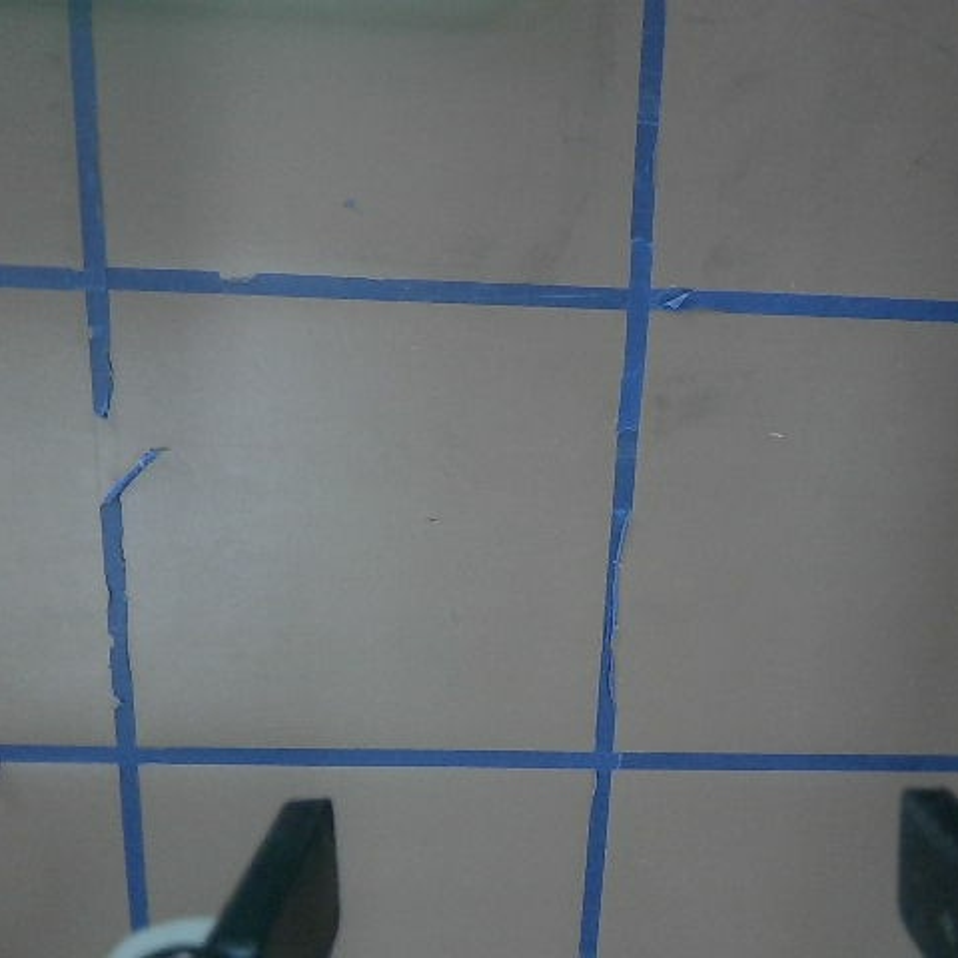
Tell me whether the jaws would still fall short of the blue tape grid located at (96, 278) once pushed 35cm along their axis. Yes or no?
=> no
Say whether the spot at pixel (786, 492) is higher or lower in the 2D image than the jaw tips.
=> higher
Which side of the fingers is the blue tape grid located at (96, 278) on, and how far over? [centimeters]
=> left by 21.2
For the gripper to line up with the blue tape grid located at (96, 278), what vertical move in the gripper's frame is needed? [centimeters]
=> up by 12.1
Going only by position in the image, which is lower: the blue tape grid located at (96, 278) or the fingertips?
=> the fingertips
